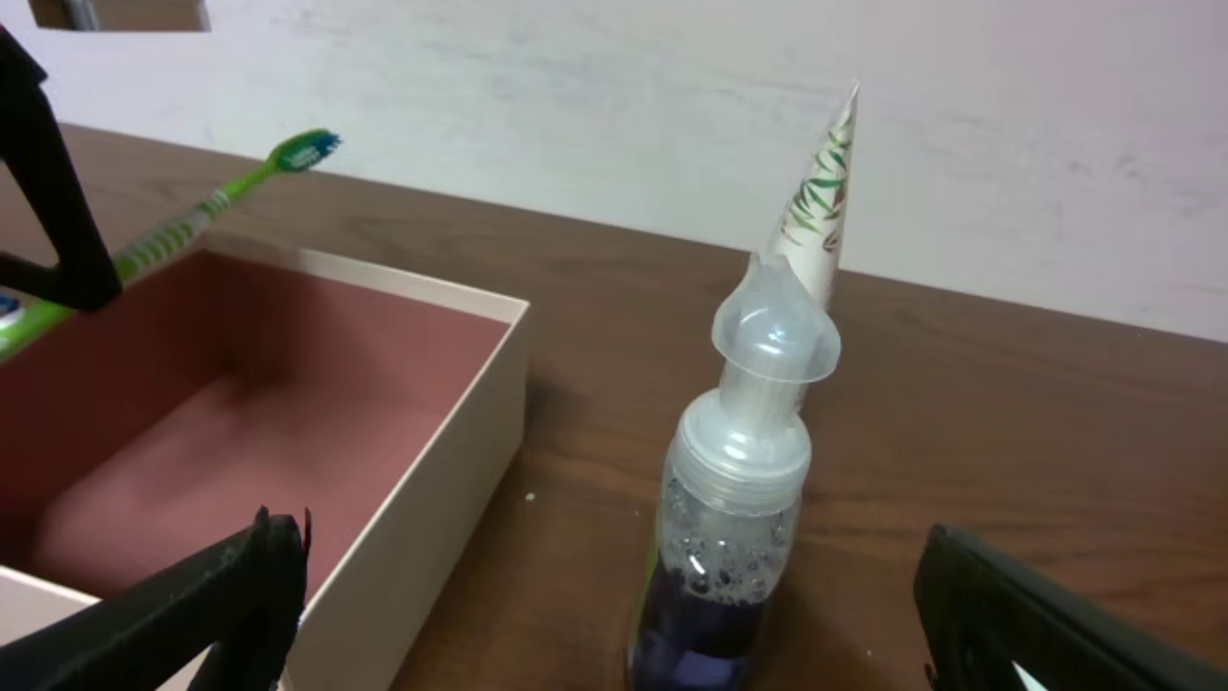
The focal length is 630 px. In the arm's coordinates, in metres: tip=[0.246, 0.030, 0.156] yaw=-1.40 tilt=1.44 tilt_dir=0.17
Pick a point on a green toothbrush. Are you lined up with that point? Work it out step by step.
Green toothbrush: at (35, 313)
Where the gripper would land if lowered straight down: below the picture
Offset right in the picture ≈ -0.204 m
Offset up in the picture ≈ 0.129 m
Picture right, in the arm's axes = (cos(yaw), sin(yaw)) = (cos(-1.40), sin(-1.40)) = (0.170, -0.985)
Picture up, in the arm's axes = (-sin(yaw), cos(yaw)) = (0.985, 0.170)
Move = offset right × picture right + offset up × picture up = -0.204 × (0.170, -0.985) + 0.129 × (0.985, 0.170) = (0.092, 0.223) m
New position = tip + move = (0.246, 0.030) + (0.092, 0.223) = (0.338, 0.253) m
Distance to move = √(0.092² + 0.223²) = 0.241 m
Lined up (within 0.02 m)? 0.241 ≥ 0.02, so no
